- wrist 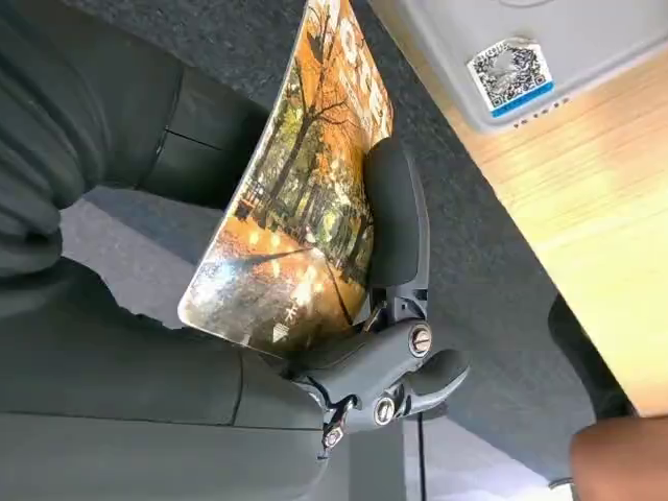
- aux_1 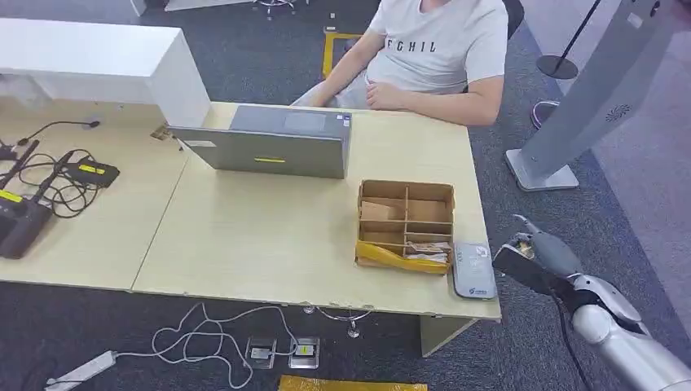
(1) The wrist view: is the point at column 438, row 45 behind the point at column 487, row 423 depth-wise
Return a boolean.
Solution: false
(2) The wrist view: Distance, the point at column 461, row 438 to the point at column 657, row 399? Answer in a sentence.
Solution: The vector from the point at column 461, row 438 to the point at column 657, row 399 has a length of 2.43 metres.
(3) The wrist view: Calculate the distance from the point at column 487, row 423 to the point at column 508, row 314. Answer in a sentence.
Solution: The actual distance between the point at column 487, row 423 and the point at column 508, row 314 is close to 1.06 metres.
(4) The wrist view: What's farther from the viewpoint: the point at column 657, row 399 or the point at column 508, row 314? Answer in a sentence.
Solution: Between the point at column 657, row 399 and the point at column 508, row 314, the greater distance from the camera belongs to the point at column 508, row 314.
